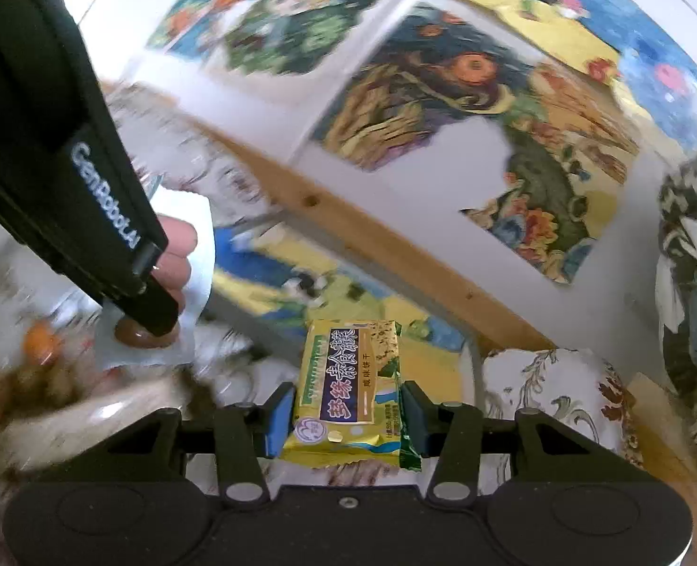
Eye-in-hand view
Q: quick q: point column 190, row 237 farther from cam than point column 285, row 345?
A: nope
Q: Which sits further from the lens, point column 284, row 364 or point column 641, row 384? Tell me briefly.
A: The more distant is point column 641, row 384.
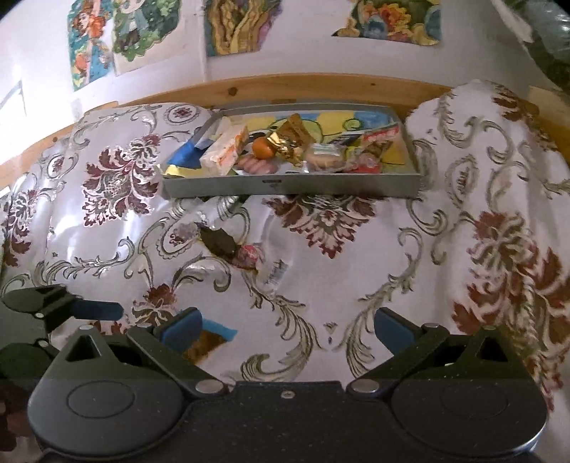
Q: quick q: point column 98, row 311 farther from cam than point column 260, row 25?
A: nope
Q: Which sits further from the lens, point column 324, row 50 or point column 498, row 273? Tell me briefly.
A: The more distant is point column 324, row 50.
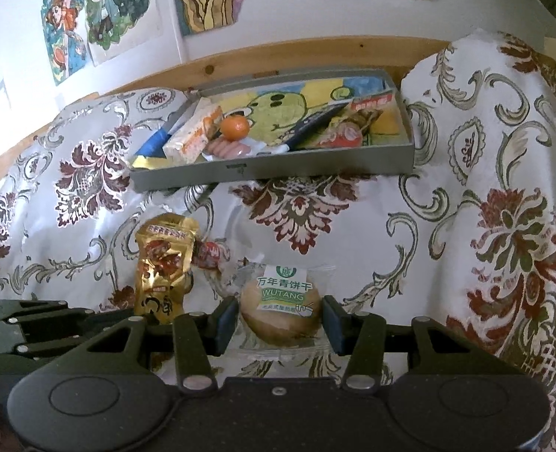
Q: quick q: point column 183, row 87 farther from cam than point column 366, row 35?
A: yep
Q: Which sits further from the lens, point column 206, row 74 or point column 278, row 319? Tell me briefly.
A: The more distant is point column 206, row 74.
